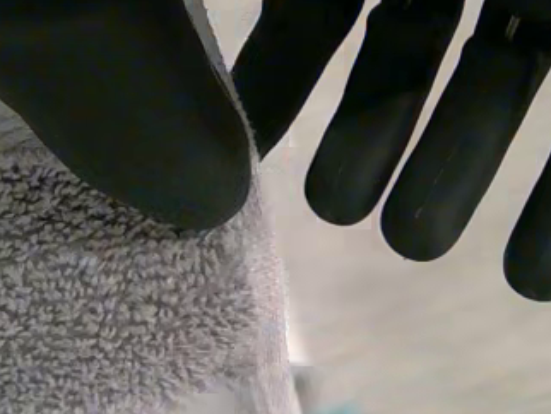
Q: Between the spot at pixel [343, 255] and the spot at pixel [515, 45], which is further from where the shot was taken?
A: Farther: the spot at pixel [343, 255]
Q: depth of the spot at pixel [505, 319]
A: Approximately 0.563 metres.
Q: Is the distance from the camera to the spot at pixel [491, 98] smaller than the distance from the camera to the spot at pixel [502, 202]?
A: yes
Q: Give me the range from the camera to the spot at pixel [293, 260].
A: Roughly 0.622 metres.
Q: What's the distance from my viewpoint to the spot at pixel [493, 254]?
A: Approximately 0.559 metres.
Q: Estimate the distance that separates the spot at pixel [293, 260] and the spot at pixel [515, 45].
A: Roughly 0.504 metres in a straight line.
